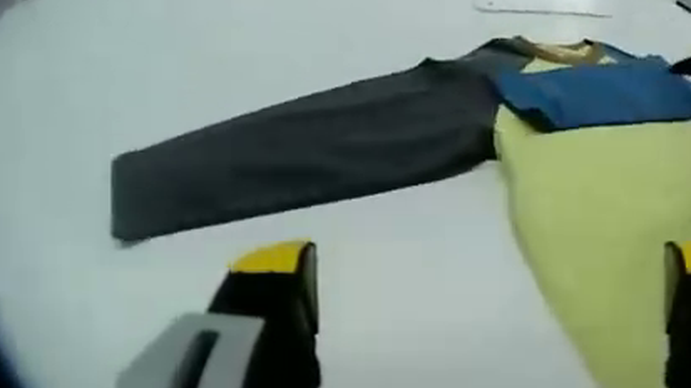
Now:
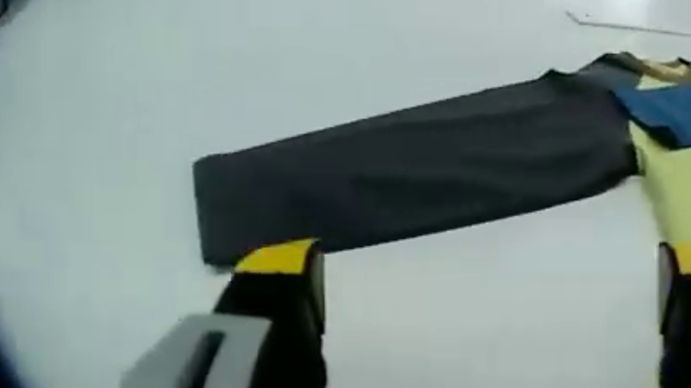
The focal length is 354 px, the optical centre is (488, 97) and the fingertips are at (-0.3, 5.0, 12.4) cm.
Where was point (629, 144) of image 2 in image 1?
[489, 128]
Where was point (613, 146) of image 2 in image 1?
[470, 130]
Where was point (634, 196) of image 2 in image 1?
[491, 179]
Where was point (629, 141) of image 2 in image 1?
[491, 125]
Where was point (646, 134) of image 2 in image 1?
[516, 117]
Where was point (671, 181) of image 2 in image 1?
[528, 164]
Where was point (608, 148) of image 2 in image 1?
[464, 132]
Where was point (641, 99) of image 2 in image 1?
[521, 82]
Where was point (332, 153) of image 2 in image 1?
[222, 143]
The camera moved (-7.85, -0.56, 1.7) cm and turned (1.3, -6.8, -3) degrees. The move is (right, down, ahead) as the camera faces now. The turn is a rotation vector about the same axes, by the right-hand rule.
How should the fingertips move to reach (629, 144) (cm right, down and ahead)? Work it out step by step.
Match in image 1: (489, 128)
Lens distortion: too large to triangulate
Depth by eye ~ 26.7 cm
Right of the camera ~ 11.4 cm
Down from the camera ~ 3.8 cm
From the fingertips = (right, down, depth) - fingertips = (11.4, 3.8, 26.7) - (-0.3, 5.0, 12.4) = (11.7, -1.2, 14.3) cm
If I closed now, would that point be between the fingertips? no
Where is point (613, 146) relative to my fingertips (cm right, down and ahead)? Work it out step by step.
Match in image 1: (470, 130)
Lens distortion: small
With the camera's turn undone = (470, 130) rotated by (-1.3, 6.8, 3) degrees = (510, 138)
Parallax in x = 510 - 613 = -103 px
Pixels from centre = 510 - 488 = 22 px
Depth = (focal length * move right - pixels from centre * move ahead) / parallax = (354 * (-7.85) - 22 * 1.7) / (-103) = (-2778.9 - 37.4) / (-103) = -2816.3 / (-103) = 27.3 cm
Right of the camera ~ 10.2 cm
Down from the camera ~ 4.0 cm
From the fingertips = (right, down, depth) - fingertips = (10.2, 4.0, 27.3) - (-0.3, 5.0, 12.4) = (10.5, -1.0, 14.9) cm
If I closed now, would that point be between the fingertips? no
